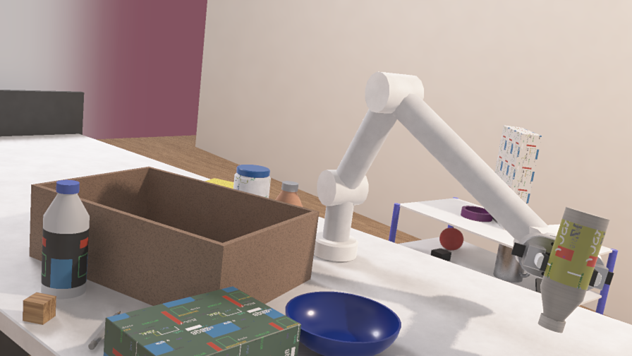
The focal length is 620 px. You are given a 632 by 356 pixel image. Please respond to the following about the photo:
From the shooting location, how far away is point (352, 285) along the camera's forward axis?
1054 millimetres

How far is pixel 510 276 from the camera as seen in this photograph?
70.65 inches

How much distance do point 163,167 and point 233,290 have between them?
3.275 ft

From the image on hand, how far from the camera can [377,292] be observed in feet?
3.402

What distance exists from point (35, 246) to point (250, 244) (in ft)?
1.248

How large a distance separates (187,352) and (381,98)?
20.84 inches

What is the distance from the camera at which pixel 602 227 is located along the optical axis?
0.725 metres

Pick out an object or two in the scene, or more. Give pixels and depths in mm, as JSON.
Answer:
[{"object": "cube", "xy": [39, 308], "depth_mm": 786}, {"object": "bowl", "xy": [343, 323], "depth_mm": 880}, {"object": "bottle", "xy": [570, 266], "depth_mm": 728}]

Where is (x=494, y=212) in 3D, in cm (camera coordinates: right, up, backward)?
(28.2, -5.5, -97.9)

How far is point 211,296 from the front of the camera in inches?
31.19

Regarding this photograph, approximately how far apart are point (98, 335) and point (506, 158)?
141.8 cm

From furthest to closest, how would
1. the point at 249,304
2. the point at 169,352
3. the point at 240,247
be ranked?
the point at 240,247 → the point at 249,304 → the point at 169,352

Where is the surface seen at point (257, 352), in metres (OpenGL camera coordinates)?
(-0.067, -0.197, -0.701)

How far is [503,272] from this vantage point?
1800 mm

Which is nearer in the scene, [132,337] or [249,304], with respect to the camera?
[132,337]

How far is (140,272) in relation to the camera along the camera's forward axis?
0.886 m

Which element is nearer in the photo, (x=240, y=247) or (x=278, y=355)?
(x=278, y=355)

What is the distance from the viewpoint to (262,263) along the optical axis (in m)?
0.902
